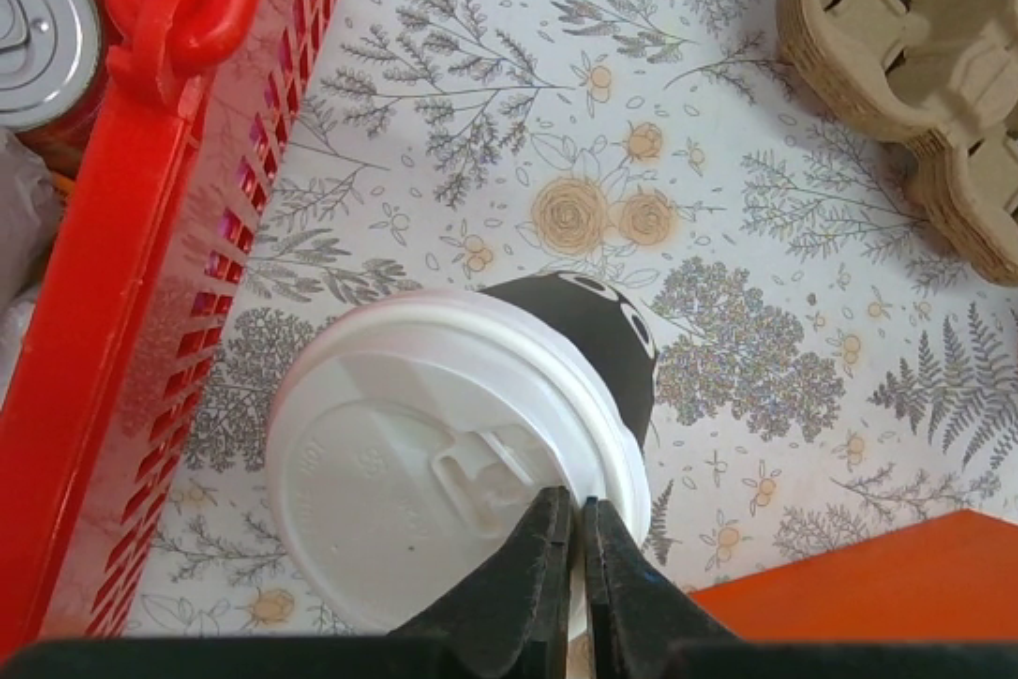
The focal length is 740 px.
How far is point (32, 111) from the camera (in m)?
0.233
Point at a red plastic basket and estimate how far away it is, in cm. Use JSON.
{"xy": [210, 66], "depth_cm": 12.3}
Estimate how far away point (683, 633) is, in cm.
7.9
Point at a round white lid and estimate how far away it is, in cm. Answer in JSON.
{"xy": [426, 417], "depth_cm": 14.6}
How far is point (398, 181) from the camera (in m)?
0.356
